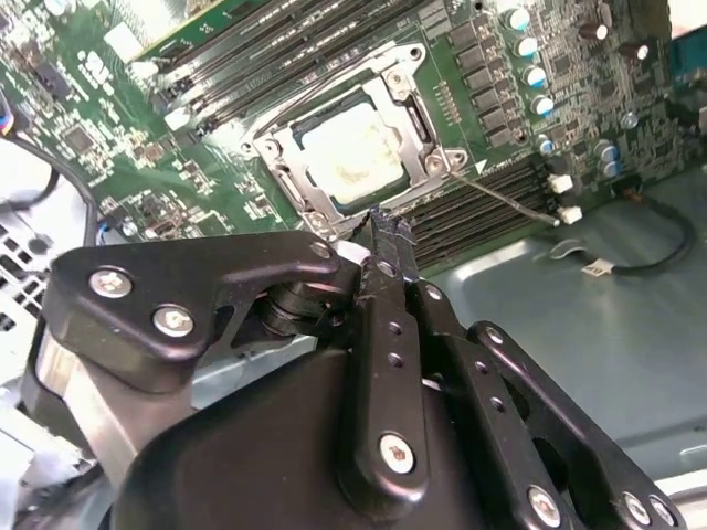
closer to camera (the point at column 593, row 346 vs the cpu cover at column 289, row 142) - the point at column 593, row 346
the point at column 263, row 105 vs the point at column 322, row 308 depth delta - 3.9 inches
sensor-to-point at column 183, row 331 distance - 2.7 inches
